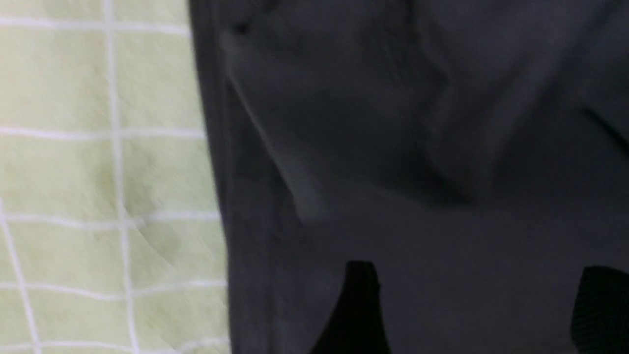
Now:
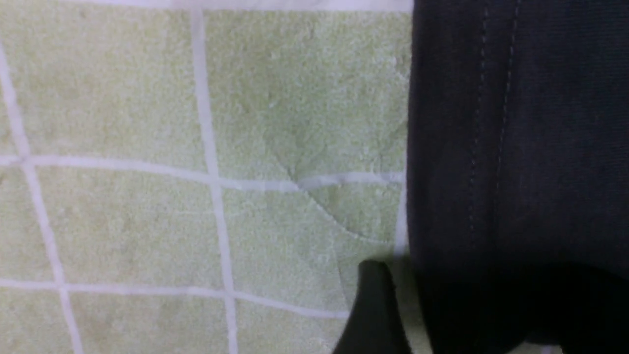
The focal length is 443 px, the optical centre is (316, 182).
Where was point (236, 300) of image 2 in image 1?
out of view
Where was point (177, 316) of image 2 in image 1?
out of view
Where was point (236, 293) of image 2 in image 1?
out of view
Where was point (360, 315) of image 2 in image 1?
on the gripper
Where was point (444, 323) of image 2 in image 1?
out of view
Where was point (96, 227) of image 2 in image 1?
out of view
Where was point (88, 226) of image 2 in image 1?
out of view
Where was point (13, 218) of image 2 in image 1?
out of view
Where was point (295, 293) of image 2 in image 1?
out of view
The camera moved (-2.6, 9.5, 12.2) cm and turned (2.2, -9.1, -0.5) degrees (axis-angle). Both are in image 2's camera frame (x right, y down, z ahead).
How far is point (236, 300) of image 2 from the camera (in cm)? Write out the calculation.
Same point in image 1: out of view, so can't triangulate
Depth ≈ 12.8 cm
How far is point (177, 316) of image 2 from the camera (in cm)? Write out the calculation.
Same point in image 1: out of view, so can't triangulate
Depth ≈ 13.2 cm
